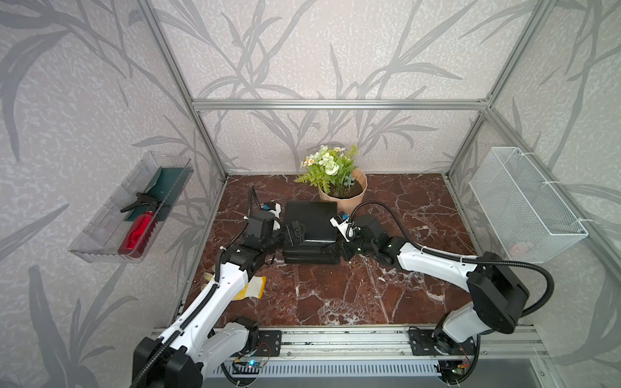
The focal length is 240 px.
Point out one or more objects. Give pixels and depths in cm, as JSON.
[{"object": "red handled garden tool", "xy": [134, 243], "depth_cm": 56.7}, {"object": "aluminium base rail", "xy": [294, 356], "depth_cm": 73.0}]
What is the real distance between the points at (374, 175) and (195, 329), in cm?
100.2
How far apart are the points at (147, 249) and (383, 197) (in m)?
0.909
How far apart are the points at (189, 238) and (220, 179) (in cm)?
37.5
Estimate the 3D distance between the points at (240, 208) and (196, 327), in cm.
71.2
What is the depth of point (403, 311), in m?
0.816
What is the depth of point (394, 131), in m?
1.086
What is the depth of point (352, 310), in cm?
81.8
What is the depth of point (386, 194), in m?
1.150
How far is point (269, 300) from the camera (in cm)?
83.9
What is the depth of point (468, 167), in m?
1.142
